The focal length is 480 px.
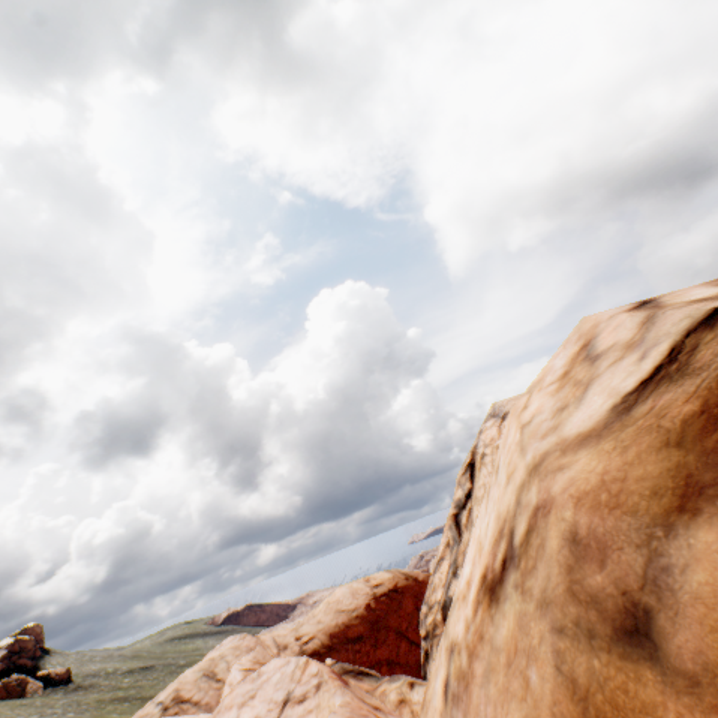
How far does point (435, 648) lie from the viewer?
68.7 ft

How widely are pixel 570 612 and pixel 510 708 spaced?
2.06ft

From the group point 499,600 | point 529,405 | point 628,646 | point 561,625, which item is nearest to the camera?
point 628,646

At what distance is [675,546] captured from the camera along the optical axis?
1453 millimetres

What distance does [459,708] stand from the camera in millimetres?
2609

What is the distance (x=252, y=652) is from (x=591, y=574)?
3012 cm

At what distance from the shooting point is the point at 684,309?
2072 millimetres

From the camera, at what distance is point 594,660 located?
62.9 inches

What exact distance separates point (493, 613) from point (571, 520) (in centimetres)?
85

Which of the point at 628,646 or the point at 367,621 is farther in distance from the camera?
the point at 367,621

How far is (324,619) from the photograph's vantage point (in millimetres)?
27777

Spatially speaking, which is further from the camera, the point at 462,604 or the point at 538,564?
the point at 462,604

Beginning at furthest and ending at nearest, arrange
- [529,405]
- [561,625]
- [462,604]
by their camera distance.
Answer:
[462,604] > [529,405] > [561,625]

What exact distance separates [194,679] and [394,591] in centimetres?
1175

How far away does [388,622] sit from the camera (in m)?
27.0

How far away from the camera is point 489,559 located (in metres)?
2.64

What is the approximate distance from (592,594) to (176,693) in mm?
29843

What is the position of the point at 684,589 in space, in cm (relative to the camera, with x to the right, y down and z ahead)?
(89, 63, 140)

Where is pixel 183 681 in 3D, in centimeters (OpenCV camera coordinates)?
(-938, 1708, 2531)

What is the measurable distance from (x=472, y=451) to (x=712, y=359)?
873 inches

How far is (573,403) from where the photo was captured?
7.54ft

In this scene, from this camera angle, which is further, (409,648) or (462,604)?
(409,648)

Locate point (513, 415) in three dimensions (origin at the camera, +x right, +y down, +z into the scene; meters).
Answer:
(0.92, 0.34, 2.96)
